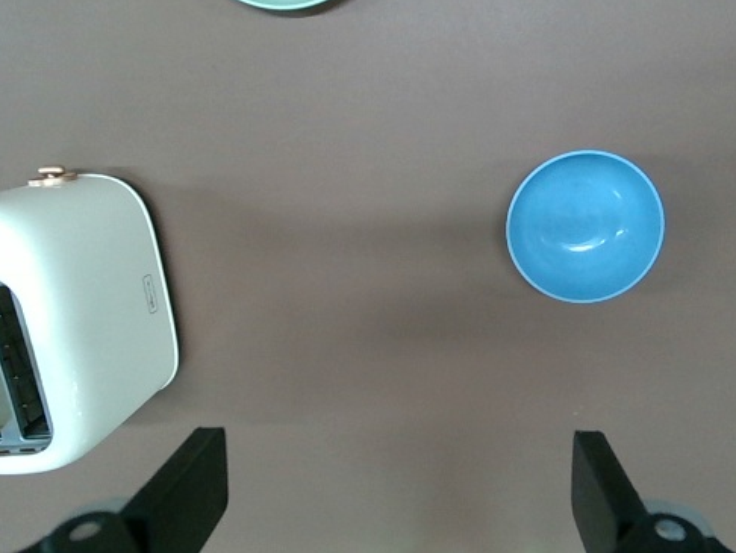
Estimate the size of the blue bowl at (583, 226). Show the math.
Real span ≈ 13.7 cm
Edges: (529, 282), (641, 171)
Apparent span = √((641 - 529)² + (282 - 171)²) = 158 px
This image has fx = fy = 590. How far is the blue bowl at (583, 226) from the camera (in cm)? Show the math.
Distance from the camera = focal length · real span / apparent span = 590 · 13.7 / 158 = 51.2 cm
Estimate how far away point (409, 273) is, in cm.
57.5
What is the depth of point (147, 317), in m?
0.553
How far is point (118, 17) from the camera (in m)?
0.540
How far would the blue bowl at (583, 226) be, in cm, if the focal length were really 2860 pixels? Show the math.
Distance from the camera = focal length · real span / apparent span = 2860 · 13.7 / 158 = 248.0 cm
